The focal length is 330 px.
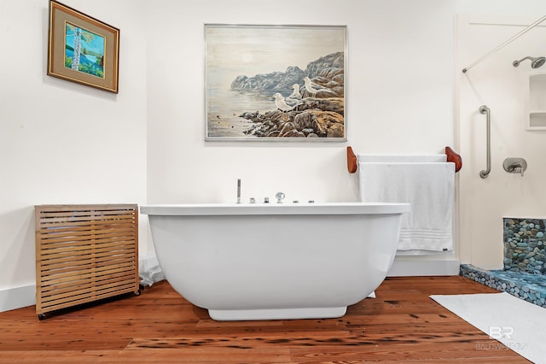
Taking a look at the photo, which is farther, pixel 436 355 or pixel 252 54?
pixel 252 54

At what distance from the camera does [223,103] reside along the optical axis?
95.1 inches

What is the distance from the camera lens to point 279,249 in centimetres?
147

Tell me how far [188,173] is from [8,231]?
1.09 m

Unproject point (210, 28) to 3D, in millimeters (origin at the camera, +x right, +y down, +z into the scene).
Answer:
(-464, -1132, 2416)

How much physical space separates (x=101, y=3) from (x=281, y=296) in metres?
2.18

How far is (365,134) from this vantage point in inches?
96.1

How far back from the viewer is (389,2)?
8.09 ft

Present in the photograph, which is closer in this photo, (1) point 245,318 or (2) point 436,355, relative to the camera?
(2) point 436,355

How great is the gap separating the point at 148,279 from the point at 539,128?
9.74 ft

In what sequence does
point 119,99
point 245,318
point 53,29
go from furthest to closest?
point 119,99
point 53,29
point 245,318

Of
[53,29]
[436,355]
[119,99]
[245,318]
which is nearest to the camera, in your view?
[436,355]

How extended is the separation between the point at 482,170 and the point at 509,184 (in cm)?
22

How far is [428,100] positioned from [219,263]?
1990 mm

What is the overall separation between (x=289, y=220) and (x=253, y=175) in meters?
0.99

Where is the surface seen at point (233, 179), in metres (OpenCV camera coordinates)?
(-0.29, -0.02, 2.40)

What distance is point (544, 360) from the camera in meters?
1.18

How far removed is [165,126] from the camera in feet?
7.93

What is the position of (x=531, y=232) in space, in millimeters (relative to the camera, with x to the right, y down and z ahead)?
(1755, 345, 2223)

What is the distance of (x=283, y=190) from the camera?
241cm

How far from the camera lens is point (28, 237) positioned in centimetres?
183

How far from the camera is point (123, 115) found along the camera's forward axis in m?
2.29
